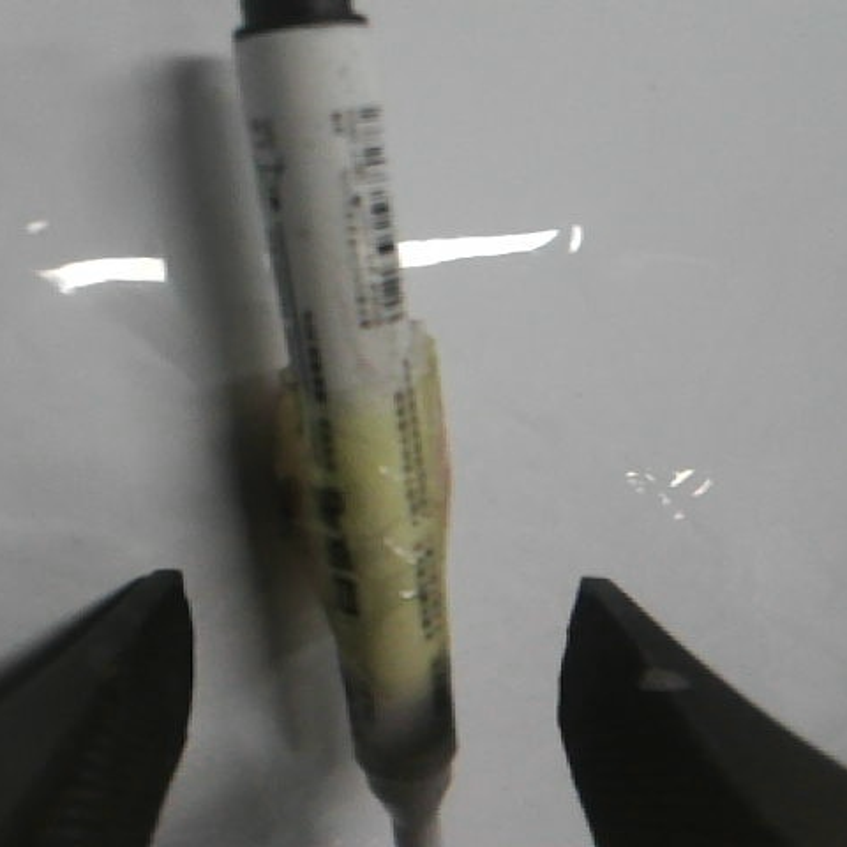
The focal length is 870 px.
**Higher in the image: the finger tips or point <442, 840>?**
the finger tips

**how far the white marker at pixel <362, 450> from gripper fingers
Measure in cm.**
2.6 centimetres

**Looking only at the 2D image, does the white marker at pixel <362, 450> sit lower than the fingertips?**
no

